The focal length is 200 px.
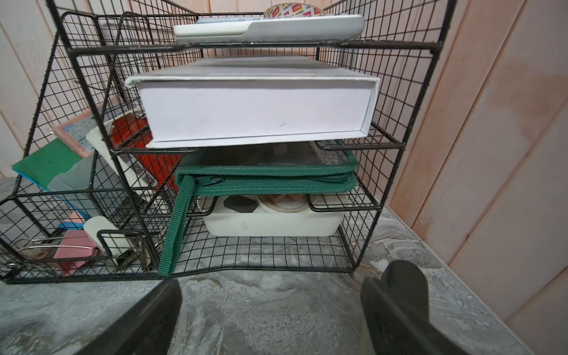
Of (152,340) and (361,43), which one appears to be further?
(361,43)

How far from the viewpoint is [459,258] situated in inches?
10.83

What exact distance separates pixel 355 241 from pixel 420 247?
0.084 metres

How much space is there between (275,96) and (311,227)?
0.152 metres

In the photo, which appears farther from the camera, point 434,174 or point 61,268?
point 434,174

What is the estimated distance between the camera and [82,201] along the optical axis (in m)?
0.245

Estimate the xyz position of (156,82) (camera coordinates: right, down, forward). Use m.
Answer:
(-0.078, -0.057, 0.131)

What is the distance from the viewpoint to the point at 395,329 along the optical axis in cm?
7.1

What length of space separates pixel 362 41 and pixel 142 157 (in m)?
0.285

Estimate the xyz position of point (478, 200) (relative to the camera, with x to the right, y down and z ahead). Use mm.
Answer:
(254, 29, 247)

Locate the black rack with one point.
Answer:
(399, 45)

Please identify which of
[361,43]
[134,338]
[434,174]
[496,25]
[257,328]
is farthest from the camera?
[434,174]

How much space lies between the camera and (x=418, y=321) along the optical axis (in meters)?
0.065

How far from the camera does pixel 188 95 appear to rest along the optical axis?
0.445 feet

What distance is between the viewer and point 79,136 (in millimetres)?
299

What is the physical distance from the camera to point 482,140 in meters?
0.238

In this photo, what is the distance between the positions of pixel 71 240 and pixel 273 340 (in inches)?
10.26

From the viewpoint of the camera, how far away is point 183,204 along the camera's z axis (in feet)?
0.573
